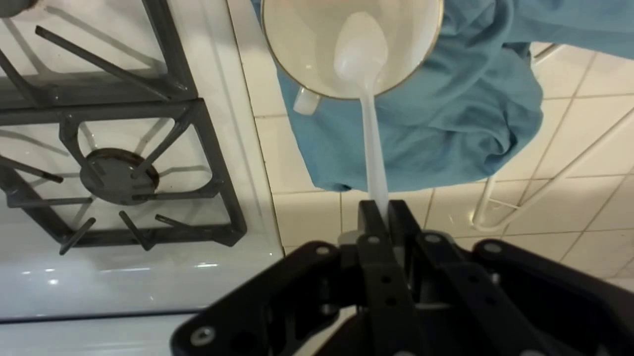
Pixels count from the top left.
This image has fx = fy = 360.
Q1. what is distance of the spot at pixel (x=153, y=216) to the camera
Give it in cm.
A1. Approx. 47.1cm

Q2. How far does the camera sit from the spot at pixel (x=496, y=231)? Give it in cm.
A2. Approx. 49.3cm

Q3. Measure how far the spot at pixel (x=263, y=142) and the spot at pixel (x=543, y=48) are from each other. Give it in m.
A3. Approx. 0.265m

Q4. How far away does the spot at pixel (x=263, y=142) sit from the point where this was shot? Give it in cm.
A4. Approx. 37.5cm

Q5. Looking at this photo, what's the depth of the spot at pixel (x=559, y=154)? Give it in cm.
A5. Approx. 39.2cm

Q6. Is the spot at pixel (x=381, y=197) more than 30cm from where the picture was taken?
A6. No

